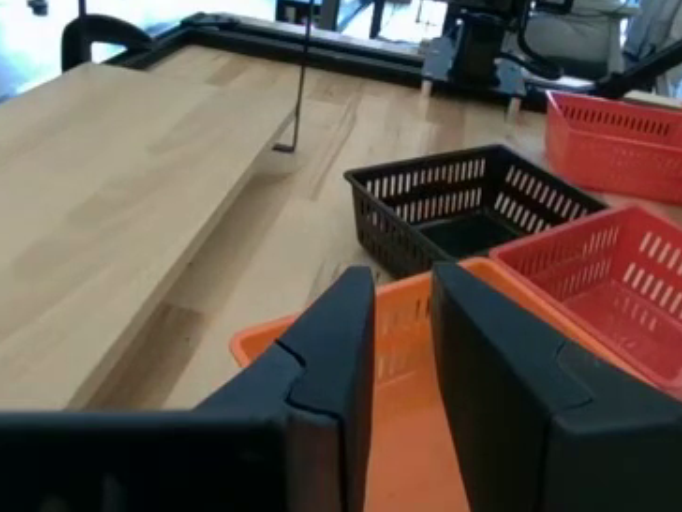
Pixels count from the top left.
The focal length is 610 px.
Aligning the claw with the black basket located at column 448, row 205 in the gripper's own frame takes 7.5 centimetres right and 13.1 centimetres down.
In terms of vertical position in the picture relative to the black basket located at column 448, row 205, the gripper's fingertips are further down.
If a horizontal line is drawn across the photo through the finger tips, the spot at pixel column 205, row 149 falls above it.
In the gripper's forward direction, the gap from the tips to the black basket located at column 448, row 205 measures 37.0 centimetres.
